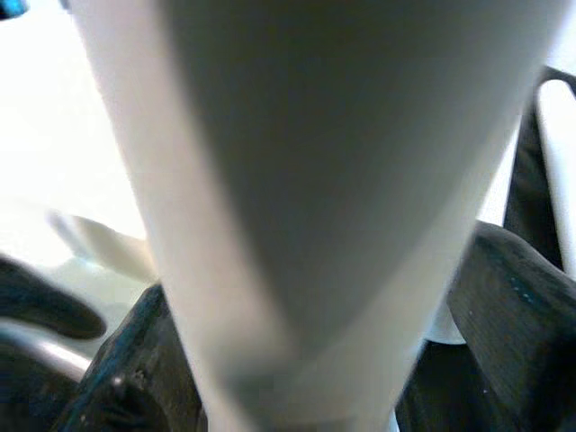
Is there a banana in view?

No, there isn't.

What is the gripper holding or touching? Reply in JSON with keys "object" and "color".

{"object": "smooth, blurry tapered object", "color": "off-white and grey"}

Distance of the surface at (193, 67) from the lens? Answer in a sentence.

That's 5 cm.

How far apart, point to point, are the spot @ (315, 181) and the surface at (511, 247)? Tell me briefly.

Approximately 4 cm.

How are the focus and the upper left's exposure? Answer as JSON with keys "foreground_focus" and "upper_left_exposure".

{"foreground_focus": "blurry", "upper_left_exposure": "overexposed"}

